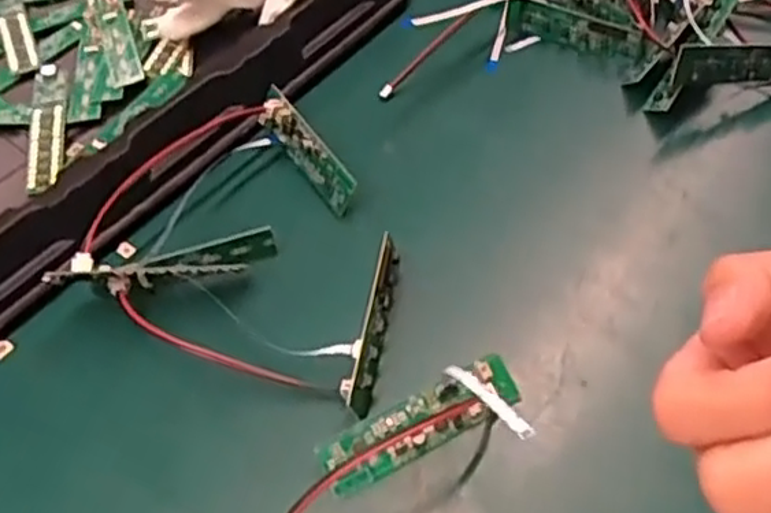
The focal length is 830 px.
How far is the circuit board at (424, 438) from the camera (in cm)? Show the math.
Edge pixels: (327, 469), (509, 371)
Real size ≈ 8.4 cm
Apparent size = √((509 - 327)² + (469 - 371)²) = 207 px
Distance from the camera = focal length · real size / apparent size = 830 · 8.4 / 207 = 33.7 cm
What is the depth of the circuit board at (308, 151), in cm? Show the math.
Edge pixels: (266, 99), (350, 203)
Real size ≈ 6.8 cm
Apparent size = √((350 - 266)² + (203 - 99)²) = 134 px
Distance from the camera = focal length · real size / apparent size = 830 · 6.8 / 134 = 42.1 cm
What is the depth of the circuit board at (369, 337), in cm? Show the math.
Edge pixels: (390, 234), (352, 412)
Real size ≈ 7.9 cm
Apparent size = √((390 - 352)² + (412 - 234)²) = 182 px
Distance from the camera = focal length · real size / apparent size = 830 · 7.9 / 182 = 36.0 cm
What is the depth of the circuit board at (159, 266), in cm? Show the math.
Edge pixels: (43, 282), (276, 247)
Real size ≈ 10.6 cm
Apparent size = √((276 - 43)² + (282 - 247)²) = 236 px
Distance from the camera = focal length · real size / apparent size = 830 · 10.6 / 236 = 37.3 cm
